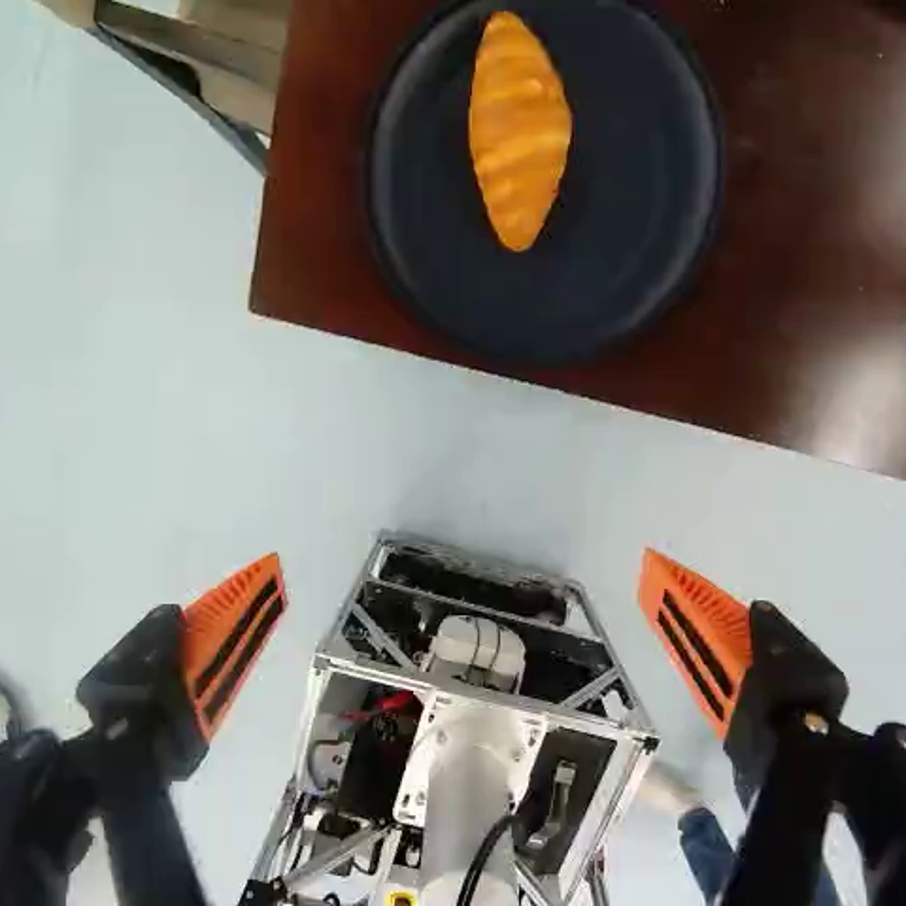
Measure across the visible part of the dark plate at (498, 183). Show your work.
Physical size ≈ 26.0 cm
Edges: (365, 183), (720, 183)
Size in pixels = 720 - 365 = 355 px
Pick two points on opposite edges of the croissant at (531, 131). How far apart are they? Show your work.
Physical size ≈ 6.8 cm
Edges: (469, 131), (570, 131)
Size in pixels = 570 - 469 = 101 px
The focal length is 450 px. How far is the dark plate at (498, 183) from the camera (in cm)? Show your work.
Distance from the camera = focal length * physical size / size in pixels = 450 * 26.0 / 355 = 33.0 cm
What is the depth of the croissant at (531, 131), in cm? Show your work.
Distance from the camera = focal length * physical size / size in pixels = 450 * 6.8 / 101 = 30.3 cm
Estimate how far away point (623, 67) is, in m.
0.316
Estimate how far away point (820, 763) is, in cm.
9.6
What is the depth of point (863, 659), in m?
1.239
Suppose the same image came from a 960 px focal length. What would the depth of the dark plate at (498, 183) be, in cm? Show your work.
Distance from the camera = focal length * physical size / size in pixels = 960 * 26.0 / 355 = 70.3 cm
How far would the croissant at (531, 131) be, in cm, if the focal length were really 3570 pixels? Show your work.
Distance from the camera = focal length * physical size / size in pixels = 3570 * 6.8 / 101 = 240.4 cm
